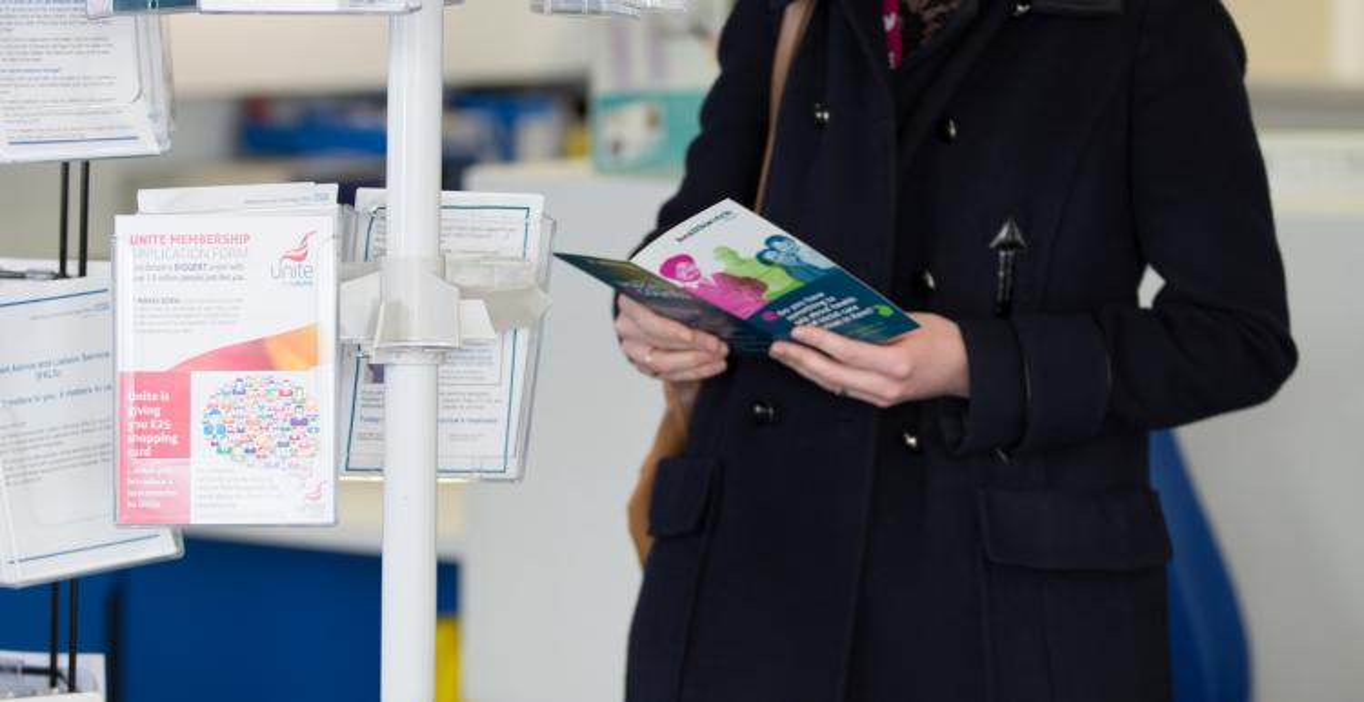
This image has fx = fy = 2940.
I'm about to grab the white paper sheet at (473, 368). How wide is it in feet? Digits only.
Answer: 0.4
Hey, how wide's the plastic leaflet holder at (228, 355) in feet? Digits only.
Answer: 0.4
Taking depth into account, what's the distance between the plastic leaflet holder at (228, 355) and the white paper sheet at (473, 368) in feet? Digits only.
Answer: 0.6
